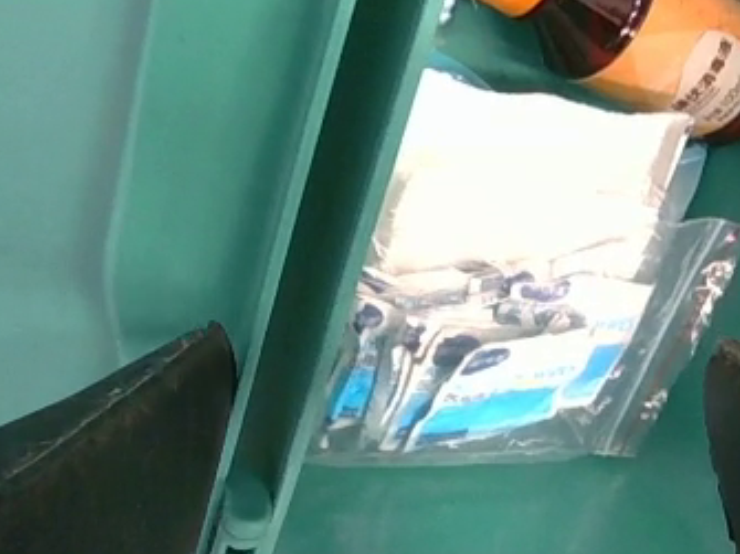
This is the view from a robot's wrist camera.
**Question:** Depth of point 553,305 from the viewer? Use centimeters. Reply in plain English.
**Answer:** Around 23.8 centimetres.

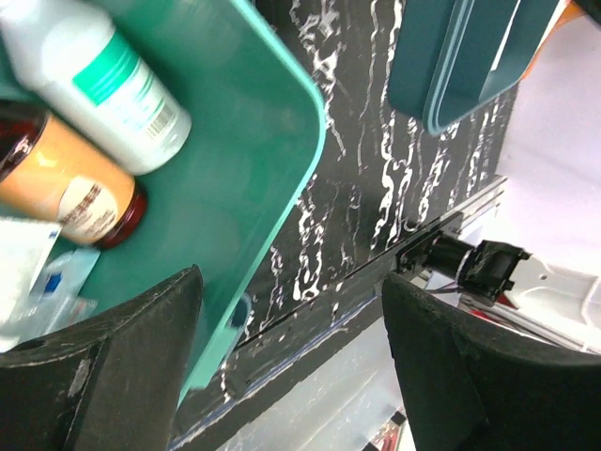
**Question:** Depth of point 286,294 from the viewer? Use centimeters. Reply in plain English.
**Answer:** Around 37.8 centimetres.

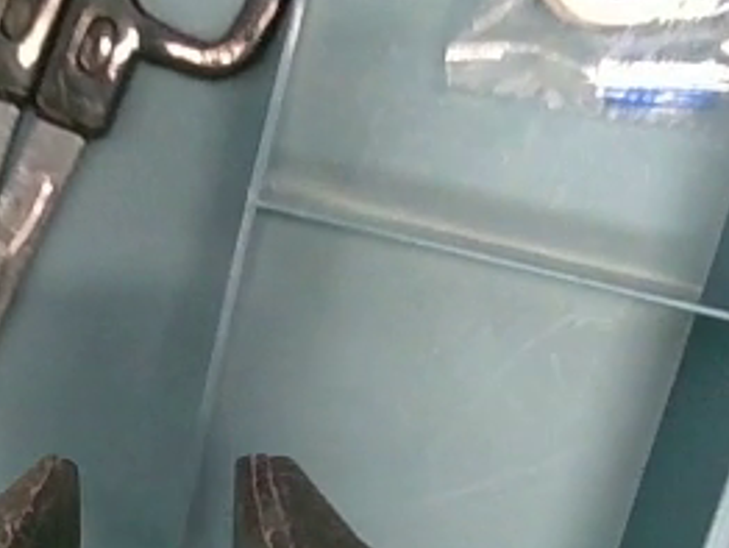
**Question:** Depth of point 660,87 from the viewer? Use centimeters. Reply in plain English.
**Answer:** Around 17.7 centimetres.

